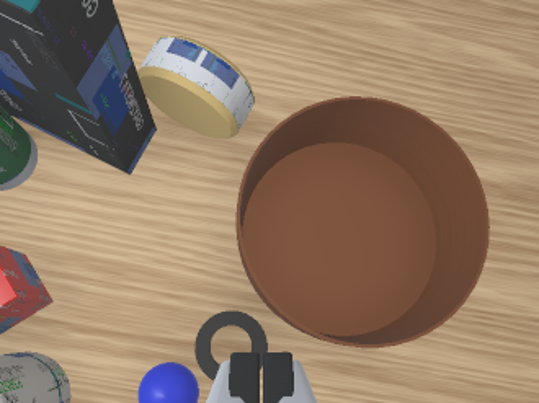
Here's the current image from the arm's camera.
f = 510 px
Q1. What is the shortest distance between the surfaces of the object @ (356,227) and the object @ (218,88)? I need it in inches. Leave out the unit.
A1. 1

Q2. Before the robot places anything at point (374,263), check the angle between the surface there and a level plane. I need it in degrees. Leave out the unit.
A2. 0

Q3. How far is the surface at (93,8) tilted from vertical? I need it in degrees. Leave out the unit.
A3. 0

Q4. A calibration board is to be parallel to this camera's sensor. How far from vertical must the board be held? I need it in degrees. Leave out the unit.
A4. 75

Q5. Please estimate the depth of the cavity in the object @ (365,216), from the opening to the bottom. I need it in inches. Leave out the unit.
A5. 3

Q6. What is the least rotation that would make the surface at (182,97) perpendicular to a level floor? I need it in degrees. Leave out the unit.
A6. 0

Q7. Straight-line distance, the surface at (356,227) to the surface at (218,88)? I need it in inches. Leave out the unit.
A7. 6

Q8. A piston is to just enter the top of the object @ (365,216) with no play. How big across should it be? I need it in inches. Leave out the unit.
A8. 7

